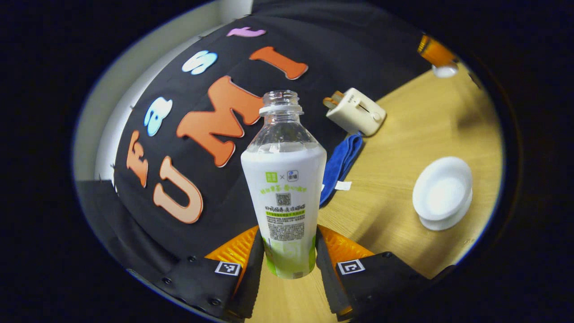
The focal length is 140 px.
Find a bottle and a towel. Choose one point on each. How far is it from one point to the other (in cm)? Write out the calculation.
Bottle: at (284, 156), depth ≈ 7.9 cm
Towel: at (339, 163), depth ≈ 46.4 cm
Offset across the image ≈ 18.3 cm
Depth offset = 46.4 - 7.9 = 38.5 cm
Distance = sqrt(offset across the image^2 + depth offset^2) = sqrt(18.3^2 + 38.5^2) = 42.6 cm
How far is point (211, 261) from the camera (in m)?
0.061
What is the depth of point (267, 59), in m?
0.505
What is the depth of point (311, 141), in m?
0.088
